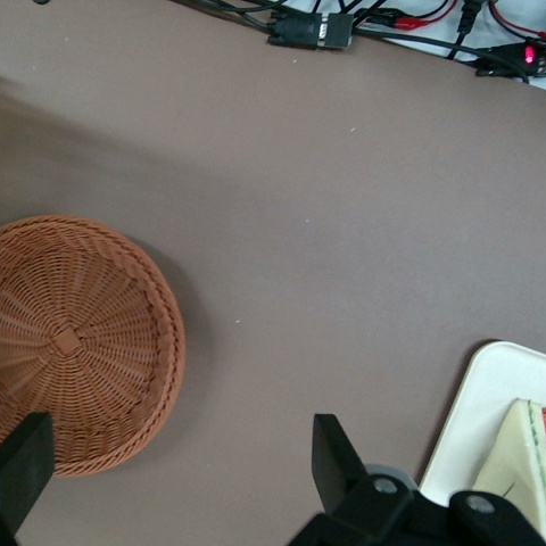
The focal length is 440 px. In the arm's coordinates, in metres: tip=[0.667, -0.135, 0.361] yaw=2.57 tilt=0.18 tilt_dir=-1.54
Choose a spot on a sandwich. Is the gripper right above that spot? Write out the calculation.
Sandwich: at (535, 466)
Where the gripper would land: (238, 316)
Offset right in the image: about 0.297 m
Offset up in the image: about -0.146 m
Image right, in the arm's axes = (cos(yaw), sin(yaw)) = (cos(2.57), sin(2.57)) = (-0.841, 0.541)
Image up, in the arm's axes = (-sin(yaw), cos(yaw)) = (-0.541, -0.841)
Move = offset right * image right + offset up * image up = 0.297 * (-0.841, 0.541) + (-0.146) * (-0.541, -0.841) = (-0.171, 0.283) m
Goal = tip + move = (0.667, -0.135) + (-0.171, 0.283) = (0.496, 0.148) m
Distance to move = sqrt((-0.171)^2 + 0.283^2) = 0.331 m
Lined up (within 0.02 m)? 0.331 >= 0.02, so no
